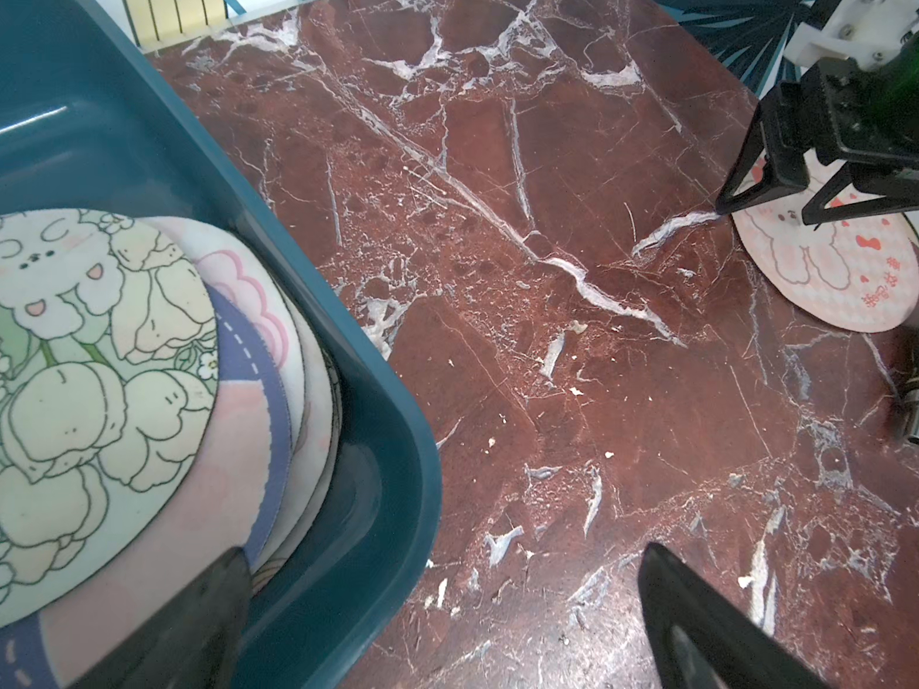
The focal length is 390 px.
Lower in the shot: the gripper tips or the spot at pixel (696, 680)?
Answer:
the spot at pixel (696, 680)
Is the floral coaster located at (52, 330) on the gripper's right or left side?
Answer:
left
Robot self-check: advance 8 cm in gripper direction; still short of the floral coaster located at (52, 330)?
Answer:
yes
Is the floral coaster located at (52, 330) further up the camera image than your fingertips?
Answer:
yes
